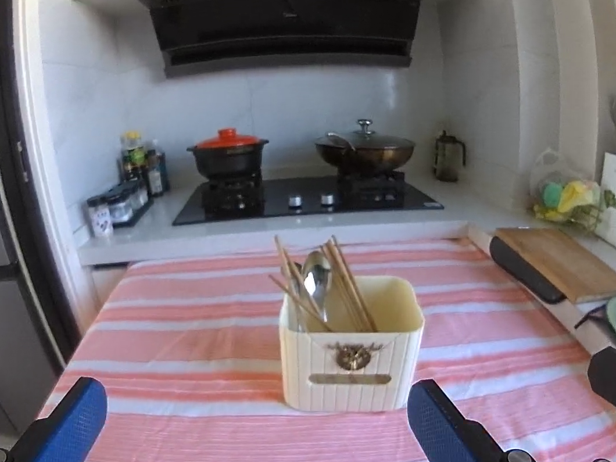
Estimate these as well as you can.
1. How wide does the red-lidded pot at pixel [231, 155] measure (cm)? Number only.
20.5
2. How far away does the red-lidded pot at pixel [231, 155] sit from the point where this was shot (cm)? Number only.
99.2
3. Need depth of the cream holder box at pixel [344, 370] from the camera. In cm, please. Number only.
38.3
